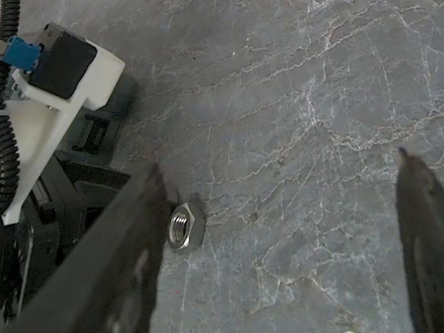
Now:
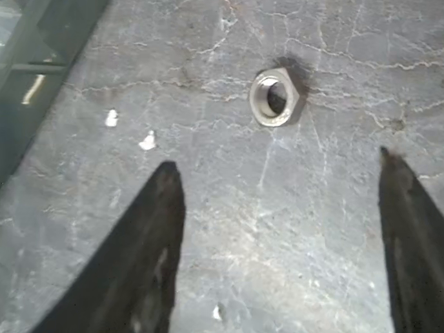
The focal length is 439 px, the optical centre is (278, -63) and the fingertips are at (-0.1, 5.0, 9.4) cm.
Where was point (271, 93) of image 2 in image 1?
[186, 228]
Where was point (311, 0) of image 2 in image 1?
[205, 150]
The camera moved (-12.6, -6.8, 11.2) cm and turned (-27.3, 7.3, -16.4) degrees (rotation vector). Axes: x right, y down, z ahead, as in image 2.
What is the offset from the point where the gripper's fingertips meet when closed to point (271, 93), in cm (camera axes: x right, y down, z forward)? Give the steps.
Match in image 1: (186, 228)
Lens distortion: small
With the camera's turn undone = (186, 228) rotated by (27.3, -7.3, 16.4) degrees = (102, -46)
Disparity in x = 102 - 271 = -169 px
Pixels from centre = 102 - 278 = -176 px
Depth = (focal length × move right - pixels from centre × move ahead) / disparity = (439 × (-12.6) - (-176) × 11.2) / (-169) = (-5531.4 - (-1971.2)) / (-169) = -3560.2 / (-169) = 21.1 cm
Right of the camera ≈ -0.3 cm
Down from the camera ≈ 7.0 cm
Offset = (right, down, depth) - fingertips = (-0.3, 7.0, 21.1) - (-0.1, 5.0, 9.4) = (-0.2, 2.0, 11.7) cm
If I closed now, would that point be between the fingertips? no
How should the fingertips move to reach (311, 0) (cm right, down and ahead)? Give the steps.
Match in image 1: (205, 150)
Lens distortion: small
With the camera's turn undone = (205, 150) rotated by (27.3, -7.3, 16.4) degrees = (130, -103)
Disparity in x = 130 - 311 = -181 px
Pixels from centre = 130 - 278 = -148 px
Depth = (focal length × move right - pixels from centre × move ahead) / disparity = (439 × (-12.6) - (-148) × 11.2) / (-181) = (-5531.4 - (-1657.6)) / (-181) = -3873.8 / (-181) = 21.4 cm
Right of the camera ≈ 1.6 cm
Down from the camera ≈ 2.9 cm
Offset = (right, down, depth) - fingertips = (1.6, 2.9, 21.4) - (-0.1, 5.0, 9.4) = (1.7, -2.1, 12.0) cm
If I closed now, would that point be between the fingertips? no
